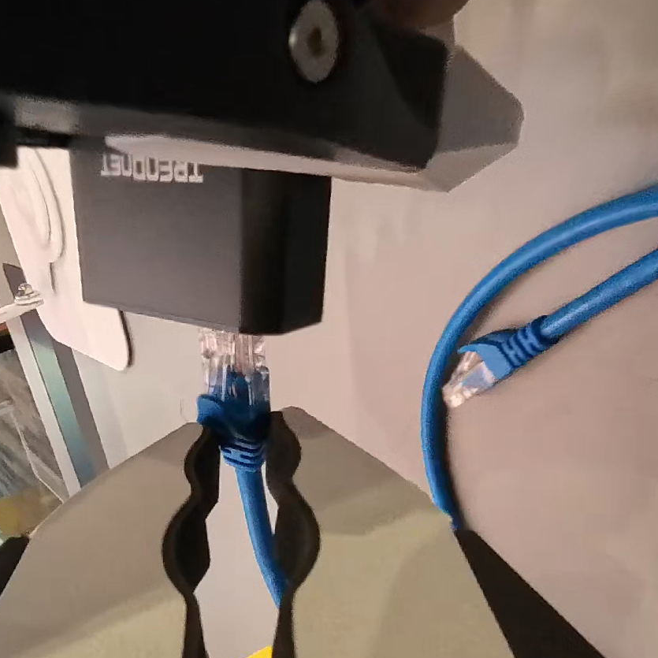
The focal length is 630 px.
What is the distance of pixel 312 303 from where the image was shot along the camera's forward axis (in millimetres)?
117

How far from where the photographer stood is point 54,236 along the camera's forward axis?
421 mm

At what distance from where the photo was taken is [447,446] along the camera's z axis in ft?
0.748

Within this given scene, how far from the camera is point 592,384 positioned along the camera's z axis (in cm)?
18.3

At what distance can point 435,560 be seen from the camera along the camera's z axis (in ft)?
0.282

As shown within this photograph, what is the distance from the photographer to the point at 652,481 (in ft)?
0.583

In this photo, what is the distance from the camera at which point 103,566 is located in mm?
79
